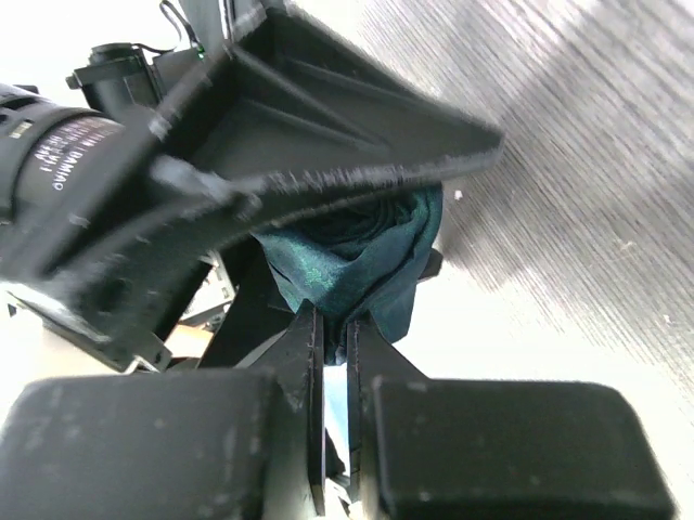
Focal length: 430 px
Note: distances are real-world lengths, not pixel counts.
Euclidean distance the point at (x=625, y=286) to the point at (x=350, y=114) - 0.090 metres.
camera distance the point at (x=140, y=345) minus the point at (x=639, y=325) - 0.025 metres.
range to the point at (x=116, y=366) - 0.137 metres.
